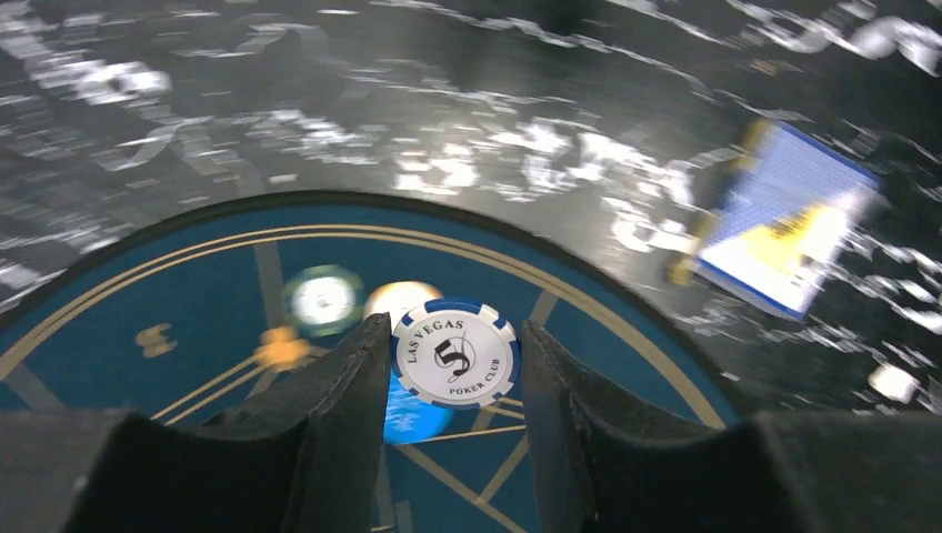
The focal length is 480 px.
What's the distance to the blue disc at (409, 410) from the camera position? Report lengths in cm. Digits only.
27.2
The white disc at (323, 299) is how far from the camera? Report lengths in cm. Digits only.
27.5
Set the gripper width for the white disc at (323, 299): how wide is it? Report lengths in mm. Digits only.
44
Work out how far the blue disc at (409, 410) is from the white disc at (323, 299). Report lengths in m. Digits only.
0.080
